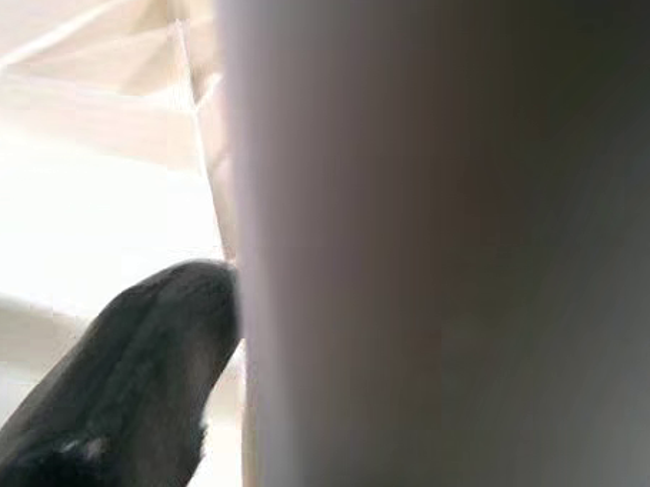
Looking at this photo, what's the depth of the surface at (310, 12) in inches? -> 1.7 in
Tell me the distance from the viewpoint to the surface at (435, 36). I need it in inches. -> 1.6 in
What's the depth to the surface at (195, 280) in inches? -> 3.3 in
Find the distance between the surface at (545, 67) and the camera. I need it in inches. -> 1.5 in
